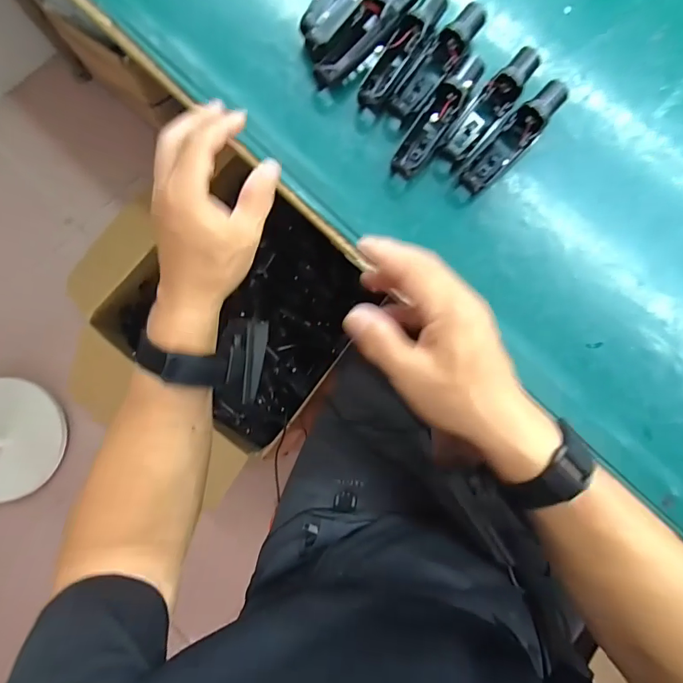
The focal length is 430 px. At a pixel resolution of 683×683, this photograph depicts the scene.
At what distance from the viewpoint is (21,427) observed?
1.09m

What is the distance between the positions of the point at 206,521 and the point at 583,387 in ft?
2.83

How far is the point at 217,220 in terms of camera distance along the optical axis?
0.31 m

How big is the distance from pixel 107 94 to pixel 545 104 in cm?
133.9

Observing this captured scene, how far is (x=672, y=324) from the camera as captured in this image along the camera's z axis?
0.36 m

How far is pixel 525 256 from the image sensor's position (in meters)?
0.37

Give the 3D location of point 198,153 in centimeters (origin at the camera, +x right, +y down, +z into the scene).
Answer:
(-10.0, -13.2, 30.3)

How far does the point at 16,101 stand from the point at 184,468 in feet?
4.60

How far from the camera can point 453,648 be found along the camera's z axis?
302 millimetres

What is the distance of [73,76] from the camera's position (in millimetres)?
1207

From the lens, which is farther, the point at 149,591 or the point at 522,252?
the point at 522,252

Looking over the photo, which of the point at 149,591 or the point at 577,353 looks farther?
the point at 577,353

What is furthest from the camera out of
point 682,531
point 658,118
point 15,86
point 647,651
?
point 15,86

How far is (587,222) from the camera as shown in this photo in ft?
1.26

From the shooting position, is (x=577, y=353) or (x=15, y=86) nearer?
(x=577, y=353)

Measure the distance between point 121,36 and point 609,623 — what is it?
0.61m

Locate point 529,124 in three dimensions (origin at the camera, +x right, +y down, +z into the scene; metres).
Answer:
(0.168, -0.193, 0.374)

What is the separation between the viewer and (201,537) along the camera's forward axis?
3.137ft

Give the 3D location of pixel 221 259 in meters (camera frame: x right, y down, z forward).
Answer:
(-0.087, -0.060, 0.315)

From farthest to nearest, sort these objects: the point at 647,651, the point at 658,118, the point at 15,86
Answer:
1. the point at 15,86
2. the point at 658,118
3. the point at 647,651

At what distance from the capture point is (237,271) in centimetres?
32.9

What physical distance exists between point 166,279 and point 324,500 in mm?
323
